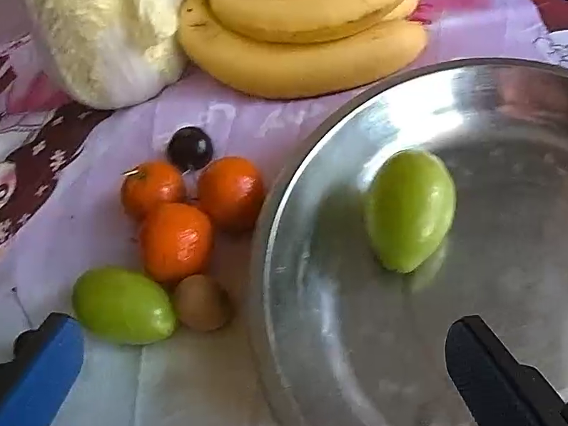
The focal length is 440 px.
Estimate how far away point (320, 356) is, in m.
0.166
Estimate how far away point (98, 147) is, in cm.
29.9
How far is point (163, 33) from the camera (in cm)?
23.0
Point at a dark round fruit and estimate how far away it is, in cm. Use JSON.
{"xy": [190, 147], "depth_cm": 25.3}
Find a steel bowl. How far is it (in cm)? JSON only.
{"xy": [559, 163], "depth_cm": 19.7}
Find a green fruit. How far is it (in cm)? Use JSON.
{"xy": [409, 205], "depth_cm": 17.4}
